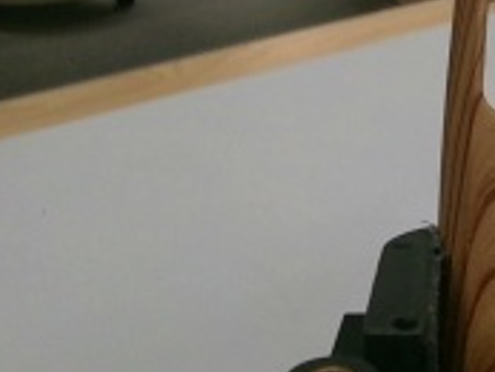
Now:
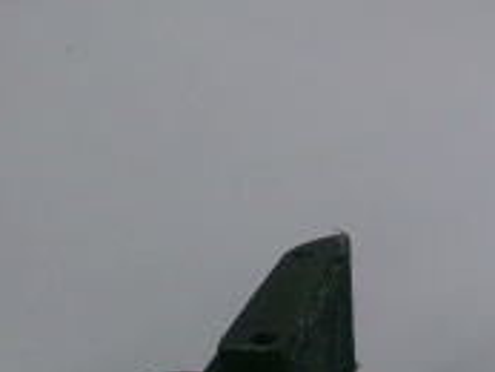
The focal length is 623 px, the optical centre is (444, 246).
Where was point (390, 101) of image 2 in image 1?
[328, 248]
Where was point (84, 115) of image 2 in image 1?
[63, 282]
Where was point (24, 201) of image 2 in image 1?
out of view
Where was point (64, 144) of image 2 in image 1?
[47, 313]
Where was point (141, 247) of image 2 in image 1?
out of view
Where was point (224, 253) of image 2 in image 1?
out of view
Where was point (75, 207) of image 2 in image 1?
out of view
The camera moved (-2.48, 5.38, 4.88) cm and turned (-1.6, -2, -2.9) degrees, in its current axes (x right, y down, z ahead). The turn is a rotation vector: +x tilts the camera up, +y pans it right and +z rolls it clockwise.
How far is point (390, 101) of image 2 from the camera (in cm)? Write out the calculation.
Same point in image 1: (328, 248)
Lens distortion: small
Corrected for the turn = (328, 248) rotated by (1.6, 2, 2.9) degrees = (351, 225)
Shift in y = 225 − 101 = 124 px
Pixels from centre = 225 − 246 = -21 px
Depth = (focal length × move down − pixels from centre × move ahead) / shift = (623 × 5.38 − (-21) × 4.88) / 124 = (3351.74 − (-102.48)) / 124 = 3454.22 / 124 = 27.9 cm
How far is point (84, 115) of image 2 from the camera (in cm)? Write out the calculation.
Same point in image 1: (63, 282)
Lens distortion: small
Corrected for the turn = (63, 282) rotated by (1.6, 2, 2.9) degrees = (92, 246)
Shift in y = 246 − 115 = 131 px
Pixels from centre = 246 − 246 = 0 px
Depth = (focal length × move down − pixels from centre × move ahead) / shift = (623 × 5.38 − 0 × 4.88) / 131 = (3351.74 − 0) / 131 = 3351.74 / 131 = 25.6 cm
